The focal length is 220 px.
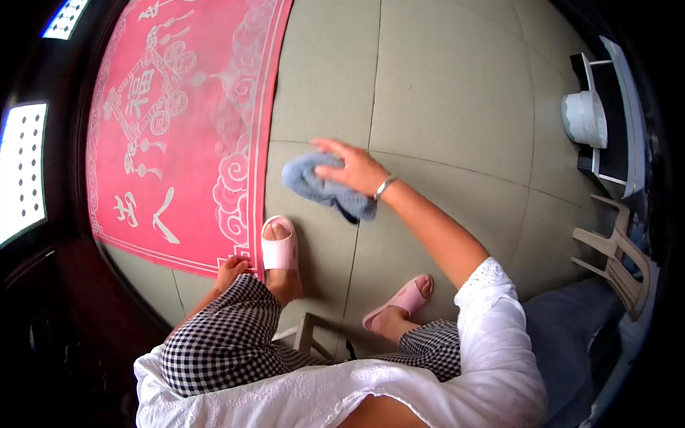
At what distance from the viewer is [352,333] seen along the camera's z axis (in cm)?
64.9

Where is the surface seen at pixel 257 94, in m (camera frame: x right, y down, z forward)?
(-0.189, -0.292, 0.475)

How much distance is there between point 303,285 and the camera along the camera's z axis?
1.966 ft

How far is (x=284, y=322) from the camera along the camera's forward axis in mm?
785

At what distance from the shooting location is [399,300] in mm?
570

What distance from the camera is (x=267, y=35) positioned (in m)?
0.432

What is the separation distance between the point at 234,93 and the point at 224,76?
69mm

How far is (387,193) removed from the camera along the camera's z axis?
32.7 centimetres

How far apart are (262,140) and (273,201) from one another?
6.21 inches

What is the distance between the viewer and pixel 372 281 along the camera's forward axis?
1.992 feet

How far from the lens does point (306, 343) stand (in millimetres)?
538

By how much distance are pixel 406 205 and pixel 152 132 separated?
2.427 ft

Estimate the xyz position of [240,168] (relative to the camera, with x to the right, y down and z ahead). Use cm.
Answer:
(-23.6, -10.7, 52.2)

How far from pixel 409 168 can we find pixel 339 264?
31.5cm

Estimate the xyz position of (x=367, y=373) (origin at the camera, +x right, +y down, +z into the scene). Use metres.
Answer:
(0.042, 0.196, 0.209)

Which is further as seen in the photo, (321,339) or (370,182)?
(321,339)

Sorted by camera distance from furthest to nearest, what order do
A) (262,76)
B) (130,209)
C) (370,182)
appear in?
(130,209) → (262,76) → (370,182)

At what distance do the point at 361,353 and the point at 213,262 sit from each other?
1.931ft

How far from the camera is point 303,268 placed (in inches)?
23.18

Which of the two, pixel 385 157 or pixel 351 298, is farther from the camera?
pixel 351 298

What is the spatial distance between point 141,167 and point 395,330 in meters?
0.927

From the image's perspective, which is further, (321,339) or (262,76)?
(321,339)

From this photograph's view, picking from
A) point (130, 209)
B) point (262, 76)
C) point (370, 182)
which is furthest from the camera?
point (130, 209)
